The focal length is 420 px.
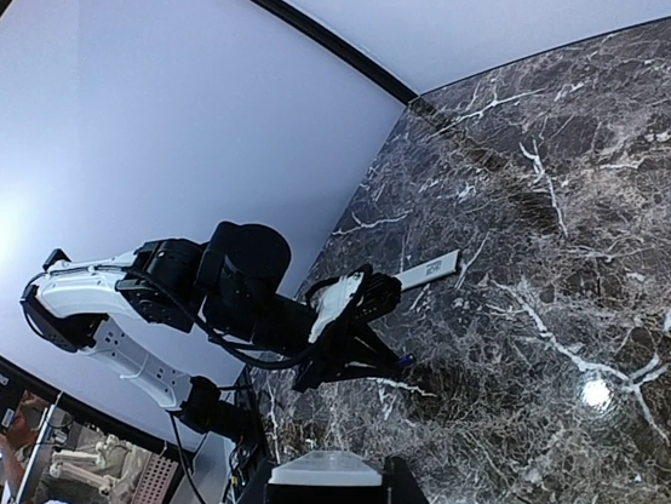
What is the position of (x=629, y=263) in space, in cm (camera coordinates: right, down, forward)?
(21.6, 0.7, 25.3)

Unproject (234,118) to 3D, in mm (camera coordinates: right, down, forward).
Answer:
(-212, -283, 828)

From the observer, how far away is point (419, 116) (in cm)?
77.2

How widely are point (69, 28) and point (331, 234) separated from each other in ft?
2.46

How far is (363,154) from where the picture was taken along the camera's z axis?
0.92 m

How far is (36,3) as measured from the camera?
0.65 m

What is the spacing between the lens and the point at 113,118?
2.459 ft

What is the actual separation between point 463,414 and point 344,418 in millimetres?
189

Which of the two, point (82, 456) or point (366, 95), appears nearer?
point (366, 95)

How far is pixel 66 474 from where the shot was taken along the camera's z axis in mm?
1044

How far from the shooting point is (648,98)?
0.955 ft

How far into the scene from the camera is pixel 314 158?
0.89 meters

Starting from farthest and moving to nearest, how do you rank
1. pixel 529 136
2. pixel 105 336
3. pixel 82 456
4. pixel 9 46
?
pixel 82 456 → pixel 9 46 → pixel 105 336 → pixel 529 136

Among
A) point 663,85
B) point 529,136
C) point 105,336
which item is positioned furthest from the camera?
point 105,336

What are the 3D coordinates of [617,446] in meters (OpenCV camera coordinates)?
(0.173, 0.117, 0.194)

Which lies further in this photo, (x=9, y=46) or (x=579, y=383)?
(x=9, y=46)

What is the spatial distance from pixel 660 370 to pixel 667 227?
0.11 m

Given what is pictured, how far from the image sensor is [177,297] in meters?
0.36

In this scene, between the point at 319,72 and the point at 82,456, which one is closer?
the point at 319,72

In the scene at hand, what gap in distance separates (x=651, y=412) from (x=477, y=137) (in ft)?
1.43

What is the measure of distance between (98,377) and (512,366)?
2.821 feet

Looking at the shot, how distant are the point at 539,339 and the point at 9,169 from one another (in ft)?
3.20

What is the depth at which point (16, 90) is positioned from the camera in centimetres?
66.8
